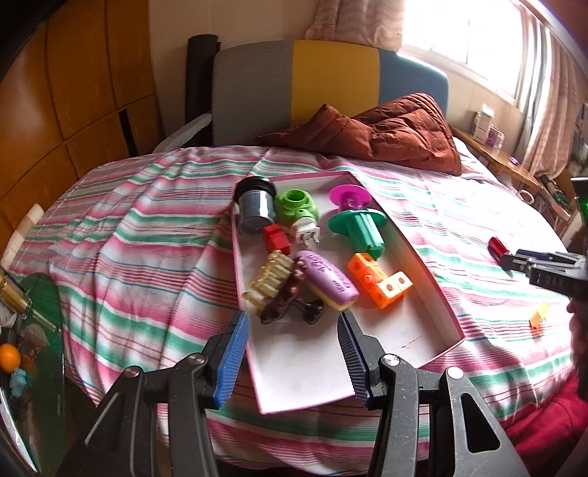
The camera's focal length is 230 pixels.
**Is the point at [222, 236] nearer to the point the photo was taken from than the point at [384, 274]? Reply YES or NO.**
NO

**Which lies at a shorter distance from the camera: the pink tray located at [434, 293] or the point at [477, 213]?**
the pink tray located at [434, 293]

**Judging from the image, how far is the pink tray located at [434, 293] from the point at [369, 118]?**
approx. 0.632 metres

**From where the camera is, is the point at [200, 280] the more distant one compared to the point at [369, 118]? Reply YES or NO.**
NO

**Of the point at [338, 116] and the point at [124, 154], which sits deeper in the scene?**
the point at [124, 154]

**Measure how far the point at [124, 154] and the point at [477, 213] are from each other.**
approx. 1.442 metres

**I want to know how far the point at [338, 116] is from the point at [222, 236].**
approx. 0.343 metres

